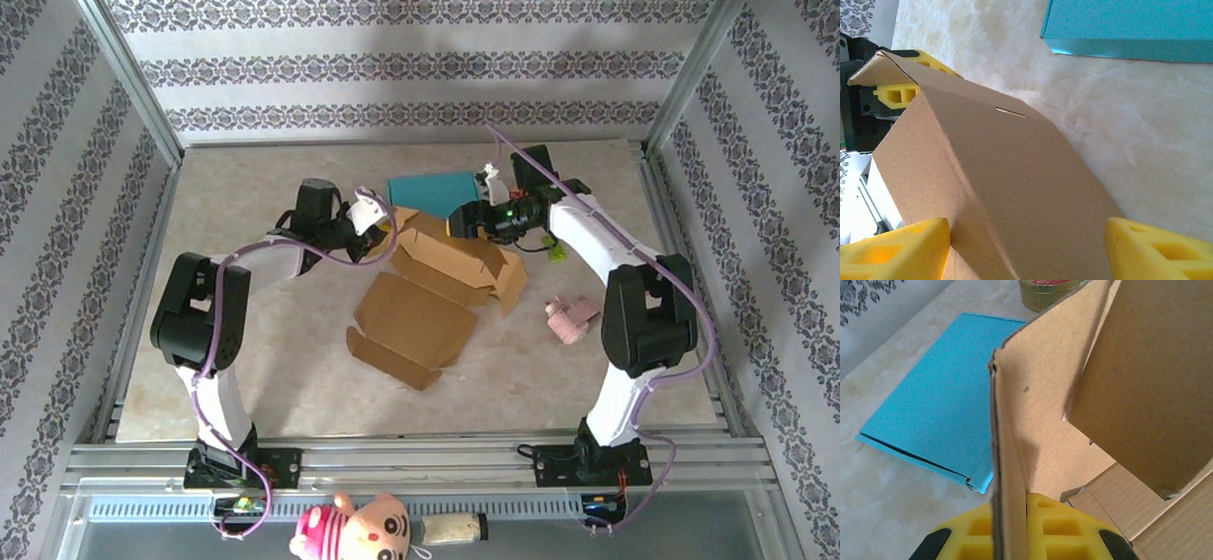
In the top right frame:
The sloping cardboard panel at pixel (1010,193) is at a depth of 11 cm.
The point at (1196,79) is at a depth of 17 cm.
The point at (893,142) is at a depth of 13 cm.
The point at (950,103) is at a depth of 13 cm.
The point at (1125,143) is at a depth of 20 cm.
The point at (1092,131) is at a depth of 22 cm.
